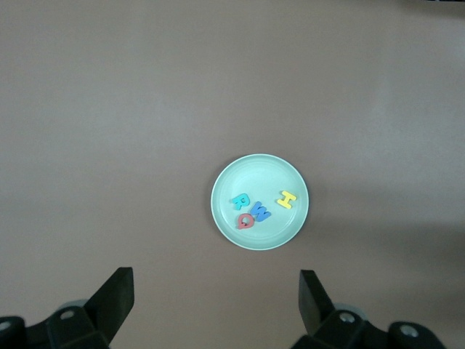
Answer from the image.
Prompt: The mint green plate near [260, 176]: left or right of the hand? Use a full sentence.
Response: To line up with the mint green plate, the gripper must shift right.

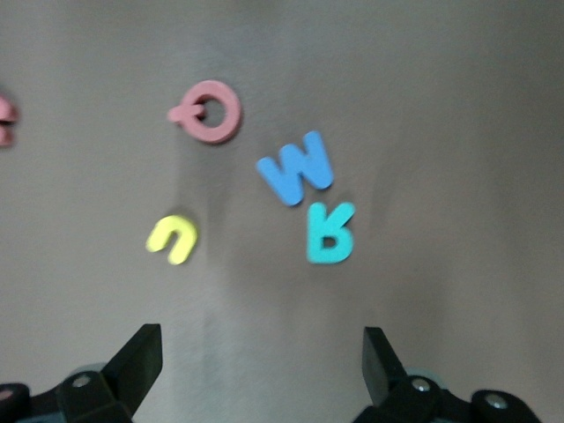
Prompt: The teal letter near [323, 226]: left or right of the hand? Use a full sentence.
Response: To line up with the teal letter near [323, 226], the gripper must shift right.

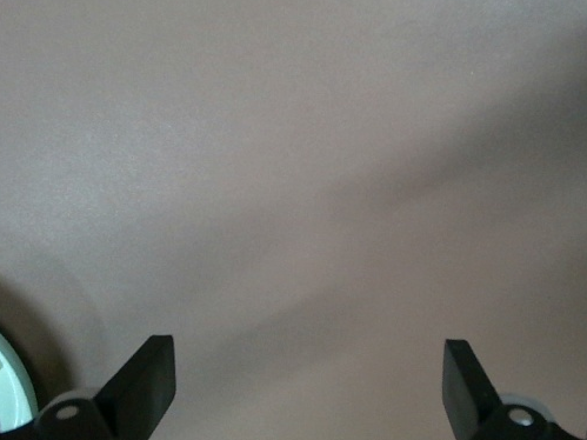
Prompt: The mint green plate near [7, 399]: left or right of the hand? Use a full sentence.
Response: To line up with the mint green plate, the gripper must shift left.

